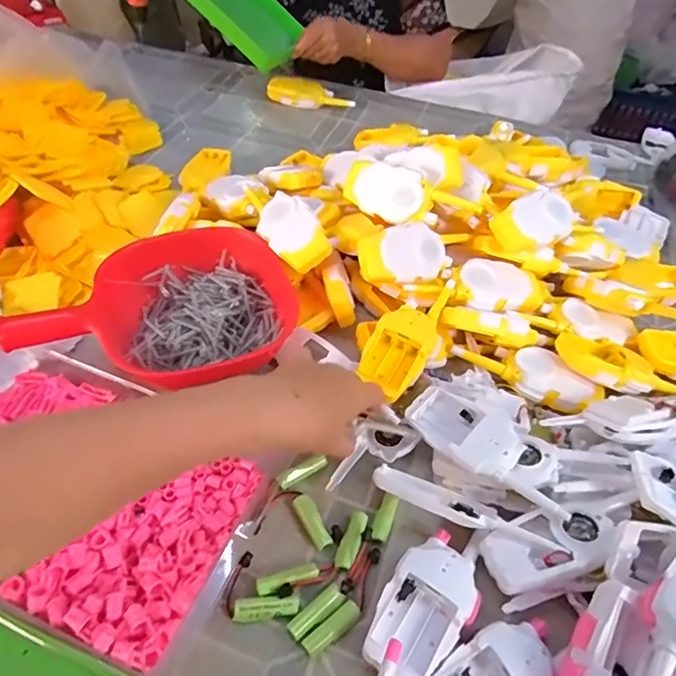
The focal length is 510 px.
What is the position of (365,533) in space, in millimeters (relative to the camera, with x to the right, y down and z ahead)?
(24, 170, 444)

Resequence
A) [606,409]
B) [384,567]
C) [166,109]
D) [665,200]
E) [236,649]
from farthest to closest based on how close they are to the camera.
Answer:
1. [166,109]
2. [665,200]
3. [606,409]
4. [384,567]
5. [236,649]

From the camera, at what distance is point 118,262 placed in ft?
1.906

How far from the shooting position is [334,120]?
964mm

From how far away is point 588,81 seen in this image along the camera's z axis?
1671 mm

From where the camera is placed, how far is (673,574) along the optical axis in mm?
386

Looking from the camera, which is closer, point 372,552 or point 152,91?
point 372,552

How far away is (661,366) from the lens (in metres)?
0.589

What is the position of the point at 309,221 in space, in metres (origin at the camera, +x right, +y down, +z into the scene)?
(-0.033, -0.133, 0.585)

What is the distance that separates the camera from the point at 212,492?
0.464 m

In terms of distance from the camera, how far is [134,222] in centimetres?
72.4

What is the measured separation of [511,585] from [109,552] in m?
0.325

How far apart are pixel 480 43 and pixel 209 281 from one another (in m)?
1.975

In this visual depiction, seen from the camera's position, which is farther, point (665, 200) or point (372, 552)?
point (665, 200)

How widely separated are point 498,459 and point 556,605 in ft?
0.401

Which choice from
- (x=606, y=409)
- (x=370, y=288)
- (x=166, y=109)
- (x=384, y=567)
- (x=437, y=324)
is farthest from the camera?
(x=166, y=109)

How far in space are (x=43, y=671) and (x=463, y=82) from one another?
45.01 inches

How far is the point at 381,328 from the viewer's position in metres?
0.550

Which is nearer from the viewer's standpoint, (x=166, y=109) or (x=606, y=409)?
(x=606, y=409)

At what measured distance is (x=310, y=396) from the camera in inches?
15.71

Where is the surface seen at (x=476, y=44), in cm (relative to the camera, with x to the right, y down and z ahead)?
(56.1, -119.0, 207.6)

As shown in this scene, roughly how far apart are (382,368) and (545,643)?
0.274 metres

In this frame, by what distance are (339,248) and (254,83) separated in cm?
67.5
